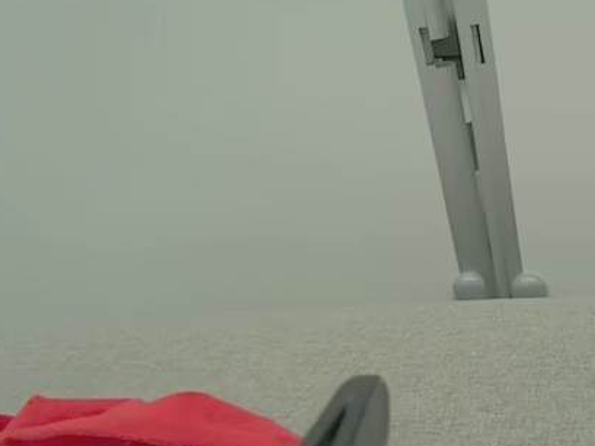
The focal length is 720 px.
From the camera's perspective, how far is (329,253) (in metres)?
0.862

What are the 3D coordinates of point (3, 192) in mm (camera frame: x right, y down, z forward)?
(-340, -29, 1010)

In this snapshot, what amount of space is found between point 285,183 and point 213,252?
141 mm

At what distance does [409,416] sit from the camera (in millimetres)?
365

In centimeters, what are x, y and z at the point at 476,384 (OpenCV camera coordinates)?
(9.4, 8.6, 37.4)

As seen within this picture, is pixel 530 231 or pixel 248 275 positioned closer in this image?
pixel 530 231

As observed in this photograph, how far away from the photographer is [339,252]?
0.857 metres

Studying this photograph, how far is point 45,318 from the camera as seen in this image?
3.539 ft

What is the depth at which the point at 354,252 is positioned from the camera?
85.0 cm

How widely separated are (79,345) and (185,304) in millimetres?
400

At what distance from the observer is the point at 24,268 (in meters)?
1.056

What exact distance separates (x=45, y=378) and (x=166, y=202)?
1.346 feet

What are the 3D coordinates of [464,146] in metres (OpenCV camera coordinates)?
(0.170, -0.080, 0.745)

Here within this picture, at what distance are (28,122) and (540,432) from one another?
0.776 meters

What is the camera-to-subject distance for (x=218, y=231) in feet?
2.989

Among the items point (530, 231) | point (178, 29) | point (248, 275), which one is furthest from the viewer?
point (248, 275)

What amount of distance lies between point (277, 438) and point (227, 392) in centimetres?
14.7

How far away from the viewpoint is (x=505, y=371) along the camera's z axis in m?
0.379

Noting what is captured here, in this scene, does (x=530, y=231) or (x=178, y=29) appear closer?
(x=530, y=231)

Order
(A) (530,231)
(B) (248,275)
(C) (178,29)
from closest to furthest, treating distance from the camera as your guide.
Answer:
(A) (530,231)
(C) (178,29)
(B) (248,275)

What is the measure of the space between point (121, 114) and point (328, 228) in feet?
0.831

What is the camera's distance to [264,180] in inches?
33.76
